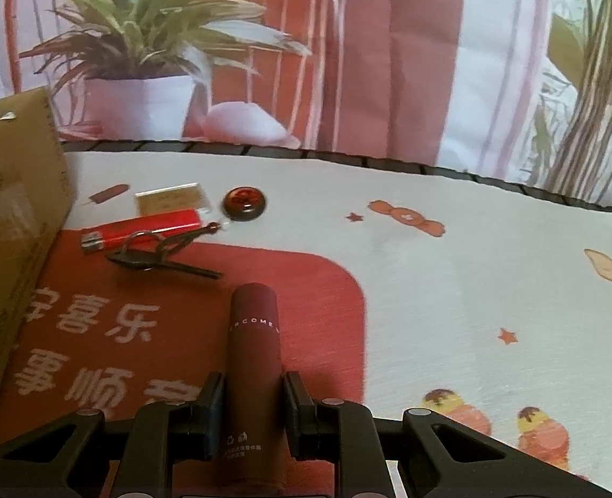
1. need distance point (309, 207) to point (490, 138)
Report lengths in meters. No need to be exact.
approximately 0.22 m
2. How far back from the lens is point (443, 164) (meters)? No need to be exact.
approximately 0.40 m
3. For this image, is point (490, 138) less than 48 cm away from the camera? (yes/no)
yes
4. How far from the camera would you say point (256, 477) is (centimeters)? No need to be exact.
approximately 10 cm
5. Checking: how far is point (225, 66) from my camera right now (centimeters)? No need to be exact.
approximately 37 cm
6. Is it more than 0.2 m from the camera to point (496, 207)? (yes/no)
yes
